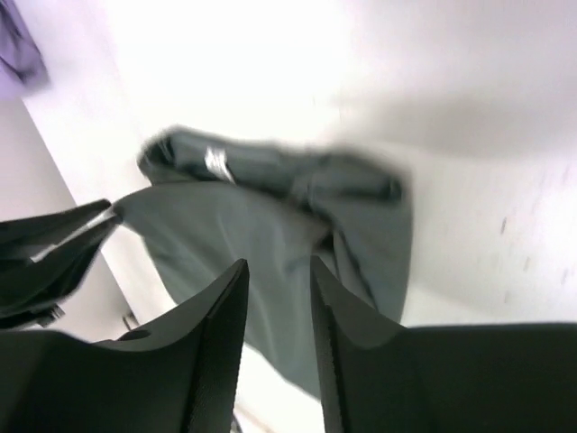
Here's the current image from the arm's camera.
pixel [72, 60]-to-pixel [127, 289] depth gap ... 34.1 cm.
pixel [183, 140]-to-pixel [268, 410] depth gap ... 21.0 cm.
pixel [52, 17]-to-pixel [13, 93] depth gap ... 6.9 cm.
pixel [127, 289] to pixel [52, 17] dist ... 50.2 cm.
estimated depth of pixel [9, 96] ... 41.9 cm.
Euclidean pixel [268, 410]–pixel [183, 140] ... 39.8 cm.
